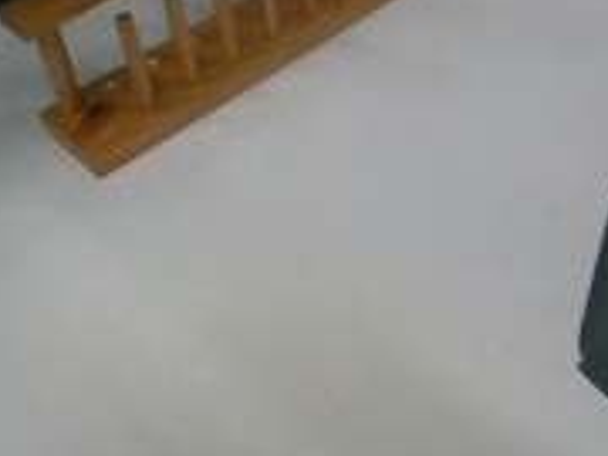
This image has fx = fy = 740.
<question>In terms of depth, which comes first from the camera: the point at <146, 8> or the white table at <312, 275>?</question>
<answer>Looking at the point at <146, 8> and the white table at <312, 275>, the camera sits closer to the white table at <312, 275>.</answer>
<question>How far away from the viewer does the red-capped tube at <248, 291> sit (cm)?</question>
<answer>This photo doesn't show any red-capped tube.</answer>
